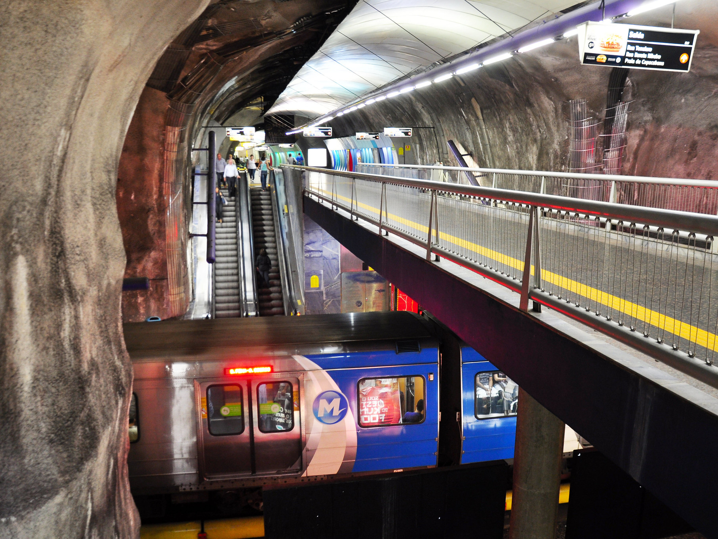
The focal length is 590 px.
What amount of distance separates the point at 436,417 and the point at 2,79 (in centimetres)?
693

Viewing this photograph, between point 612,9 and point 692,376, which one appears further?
point 612,9

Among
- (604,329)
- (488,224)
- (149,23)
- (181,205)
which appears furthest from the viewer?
(181,205)

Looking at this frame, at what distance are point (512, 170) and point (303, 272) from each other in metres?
11.7

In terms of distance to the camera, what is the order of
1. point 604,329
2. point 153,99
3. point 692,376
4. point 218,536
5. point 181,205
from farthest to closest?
1. point 181,205
2. point 153,99
3. point 218,536
4. point 604,329
5. point 692,376

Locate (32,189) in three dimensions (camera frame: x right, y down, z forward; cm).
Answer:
(-217, -53, 400)

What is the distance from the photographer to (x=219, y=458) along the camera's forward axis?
8.27 meters

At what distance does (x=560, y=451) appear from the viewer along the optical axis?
7.09 metres

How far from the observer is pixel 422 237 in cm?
780

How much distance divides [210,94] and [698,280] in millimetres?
14747

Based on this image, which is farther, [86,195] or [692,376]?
[86,195]

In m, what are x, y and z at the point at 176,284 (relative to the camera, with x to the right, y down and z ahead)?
(-4.46, 0.37, 14.58)

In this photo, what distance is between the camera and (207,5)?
16.0 feet

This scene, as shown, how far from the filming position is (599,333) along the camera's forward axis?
13.2 feet

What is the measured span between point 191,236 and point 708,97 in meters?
14.1

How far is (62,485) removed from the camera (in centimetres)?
433

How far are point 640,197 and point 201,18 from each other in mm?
9418

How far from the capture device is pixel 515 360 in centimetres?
473

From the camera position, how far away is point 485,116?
2038 cm

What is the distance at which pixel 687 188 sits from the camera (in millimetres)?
11285

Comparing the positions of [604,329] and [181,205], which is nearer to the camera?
[604,329]

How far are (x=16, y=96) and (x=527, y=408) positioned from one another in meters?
5.89

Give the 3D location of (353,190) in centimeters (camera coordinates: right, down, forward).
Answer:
(-12, -164, 1223)
